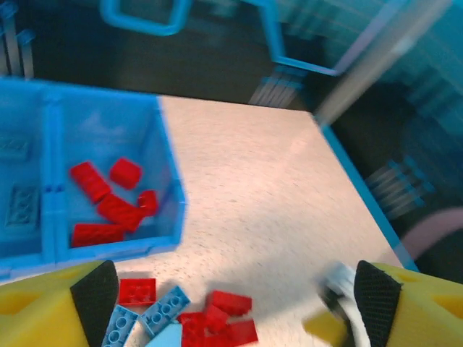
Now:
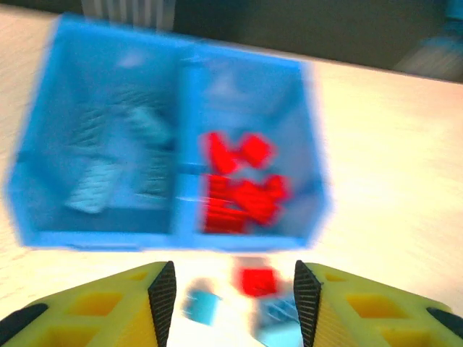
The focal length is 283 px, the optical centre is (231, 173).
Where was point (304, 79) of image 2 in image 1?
[159, 109]
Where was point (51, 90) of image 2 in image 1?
out of view
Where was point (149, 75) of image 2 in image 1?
[11, 115]
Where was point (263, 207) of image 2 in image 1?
[137, 220]
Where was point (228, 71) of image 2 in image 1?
[90, 108]
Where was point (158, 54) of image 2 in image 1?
[17, 95]
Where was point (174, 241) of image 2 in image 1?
[40, 257]
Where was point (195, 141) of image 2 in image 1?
[54, 163]
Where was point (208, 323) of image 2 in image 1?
hidden
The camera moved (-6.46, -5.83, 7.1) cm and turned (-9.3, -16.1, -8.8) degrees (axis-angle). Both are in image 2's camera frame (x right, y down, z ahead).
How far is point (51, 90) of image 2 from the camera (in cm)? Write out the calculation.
Match in image 1: out of view, so can't triangulate
Depth ≈ 28.1 cm
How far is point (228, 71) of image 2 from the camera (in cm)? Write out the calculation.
Match in image 1: (90, 108)
Lens distortion: small
Without the rotation = (90, 108) rotated by (9.3, 16.1, 8.8) degrees = (188, 51)
Shift in x = 188 - 228 = -40 px
Pixels from centre = 188 - 231 = -43 px
Depth = (focal length × move right - pixels from centre × move ahead) / shift = (283 × (-6.46) - (-43) × 7.1) / (-40) = (-1828.18 - (-305.3)) / (-40) = -1522.88 / (-40) = 38.1 cm
